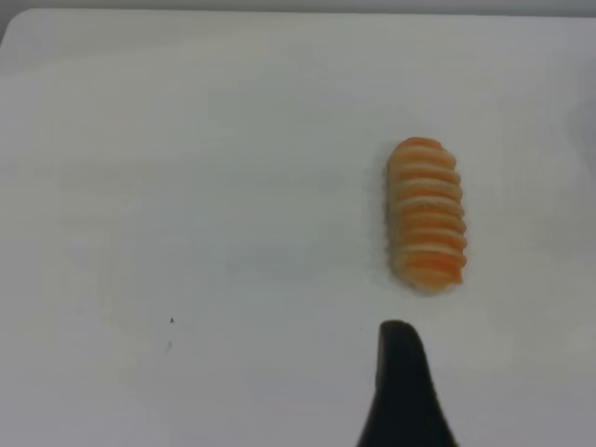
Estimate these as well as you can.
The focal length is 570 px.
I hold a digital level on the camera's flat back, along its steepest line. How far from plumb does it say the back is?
61 deg

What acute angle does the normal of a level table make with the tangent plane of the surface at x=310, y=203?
90 deg

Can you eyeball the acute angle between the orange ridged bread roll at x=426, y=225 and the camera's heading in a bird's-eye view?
2 deg

